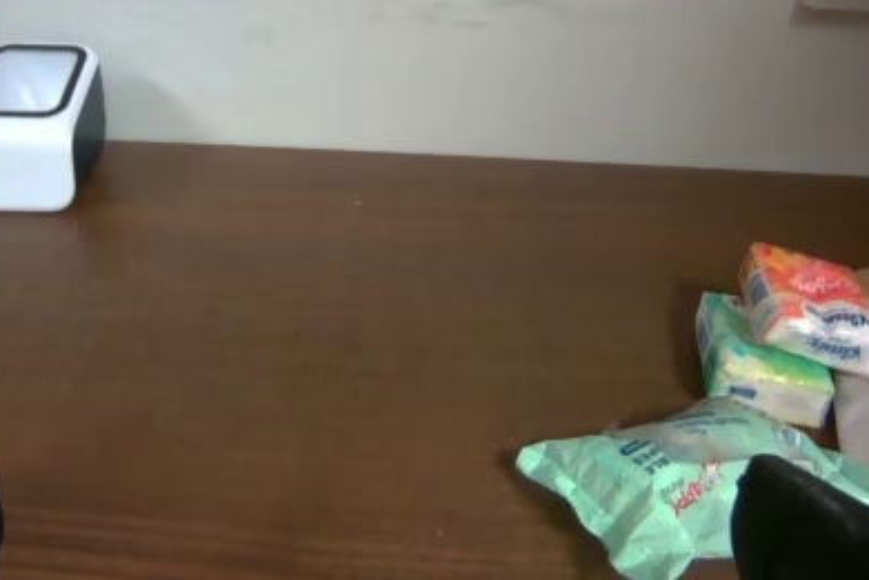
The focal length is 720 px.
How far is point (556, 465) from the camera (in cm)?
29.0
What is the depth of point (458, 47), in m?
0.582
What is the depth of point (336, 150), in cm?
62.9
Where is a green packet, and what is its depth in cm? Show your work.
Position in the image: (645, 478)
Endpoints: (685, 411), (722, 555)
Apparent size = sqrt((722 - 685)^2 + (555 - 411)^2) = 149 px
Actual size: about 5.4 cm
Depth = focal length * actual size / apparent size = 720 * 5.4 / 149 = 26.1 cm
